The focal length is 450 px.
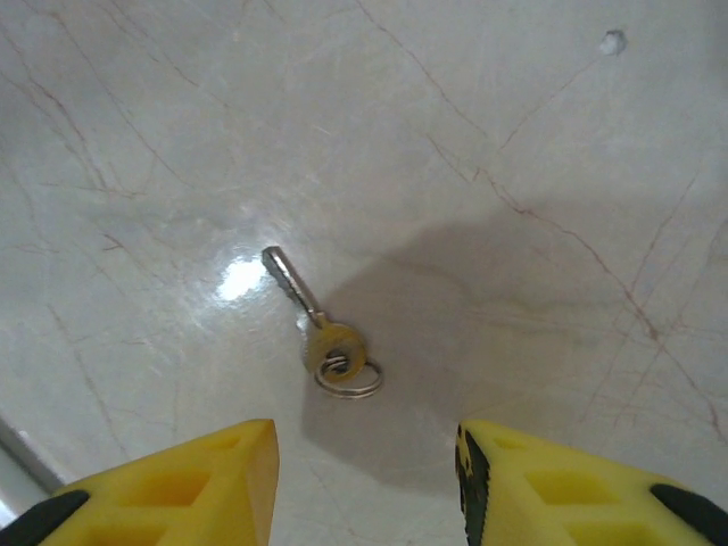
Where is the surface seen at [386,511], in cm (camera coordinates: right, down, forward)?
(0.7, 5.9, 11.1)

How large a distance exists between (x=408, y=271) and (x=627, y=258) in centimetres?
4.2

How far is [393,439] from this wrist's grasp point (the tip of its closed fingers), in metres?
0.015

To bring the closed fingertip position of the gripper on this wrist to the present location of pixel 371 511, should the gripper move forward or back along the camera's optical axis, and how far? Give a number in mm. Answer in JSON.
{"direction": "forward", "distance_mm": 19}

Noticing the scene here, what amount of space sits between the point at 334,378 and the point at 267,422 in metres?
0.021

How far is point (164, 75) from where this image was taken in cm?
9.4

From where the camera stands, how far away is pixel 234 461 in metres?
0.073

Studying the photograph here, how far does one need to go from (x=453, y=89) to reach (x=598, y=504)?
0.235 ft

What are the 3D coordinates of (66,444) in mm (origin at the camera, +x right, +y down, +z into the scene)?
(-85, 49, 128)

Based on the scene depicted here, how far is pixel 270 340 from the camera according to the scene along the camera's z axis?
0.106m

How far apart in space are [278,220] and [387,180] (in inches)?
1.00

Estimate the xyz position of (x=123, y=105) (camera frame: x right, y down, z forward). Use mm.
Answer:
(-52, -38, 98)

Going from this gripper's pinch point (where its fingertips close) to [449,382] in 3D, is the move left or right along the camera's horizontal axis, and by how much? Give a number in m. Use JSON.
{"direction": "right", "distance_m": 0.019}

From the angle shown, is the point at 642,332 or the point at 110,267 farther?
the point at 110,267

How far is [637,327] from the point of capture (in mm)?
88

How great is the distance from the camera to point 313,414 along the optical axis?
108 mm

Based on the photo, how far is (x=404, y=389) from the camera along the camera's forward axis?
0.333 feet

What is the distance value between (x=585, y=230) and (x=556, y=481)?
0.045 metres

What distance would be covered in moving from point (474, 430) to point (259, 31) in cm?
8.8

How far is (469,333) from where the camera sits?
0.095 m

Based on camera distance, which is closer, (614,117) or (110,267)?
(614,117)

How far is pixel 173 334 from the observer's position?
0.364 ft

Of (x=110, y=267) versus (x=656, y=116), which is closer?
(x=656, y=116)

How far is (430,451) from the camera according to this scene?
104 millimetres

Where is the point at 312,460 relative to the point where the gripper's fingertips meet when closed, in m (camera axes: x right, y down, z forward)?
(-0.013, 0.011, 0.019)
